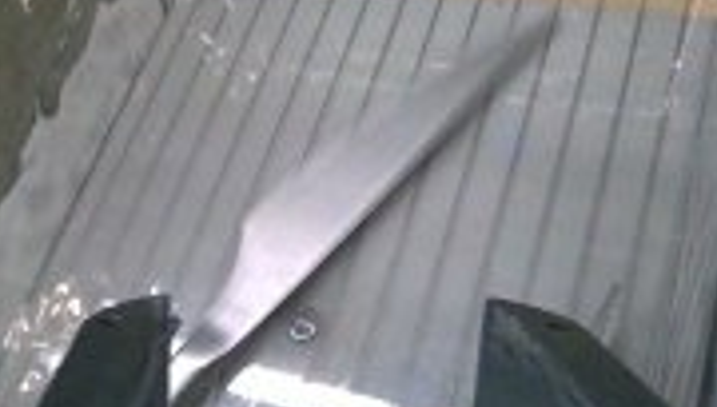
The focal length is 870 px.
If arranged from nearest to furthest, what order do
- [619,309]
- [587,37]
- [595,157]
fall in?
[619,309] < [595,157] < [587,37]

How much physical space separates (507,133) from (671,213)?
0.043 meters

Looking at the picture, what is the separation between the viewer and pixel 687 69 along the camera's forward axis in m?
0.232

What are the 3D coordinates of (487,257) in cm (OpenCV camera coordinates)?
(3.0, 1.3, 20.9)

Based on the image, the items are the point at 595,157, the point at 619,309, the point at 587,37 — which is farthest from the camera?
the point at 587,37

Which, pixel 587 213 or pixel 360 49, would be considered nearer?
pixel 587 213

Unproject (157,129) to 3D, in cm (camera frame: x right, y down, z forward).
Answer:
(-5.7, -2.1, 24.2)

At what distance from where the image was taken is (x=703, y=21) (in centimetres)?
23.9

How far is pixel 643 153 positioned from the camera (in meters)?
0.220

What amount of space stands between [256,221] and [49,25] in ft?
0.246

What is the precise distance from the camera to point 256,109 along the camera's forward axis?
0.241 meters

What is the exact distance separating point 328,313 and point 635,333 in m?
0.067

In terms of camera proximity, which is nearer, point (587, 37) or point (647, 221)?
point (647, 221)

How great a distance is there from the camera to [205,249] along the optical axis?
8.63 inches

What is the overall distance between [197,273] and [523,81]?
0.320ft

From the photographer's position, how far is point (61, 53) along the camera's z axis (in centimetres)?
23.0

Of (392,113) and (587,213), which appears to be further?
(392,113)

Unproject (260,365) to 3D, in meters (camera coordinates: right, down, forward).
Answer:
(-0.023, 0.038, 0.201)

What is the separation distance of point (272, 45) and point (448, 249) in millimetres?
83

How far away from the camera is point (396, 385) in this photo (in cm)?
19.4

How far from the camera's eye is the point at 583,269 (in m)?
0.205

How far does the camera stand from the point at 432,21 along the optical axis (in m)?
0.250
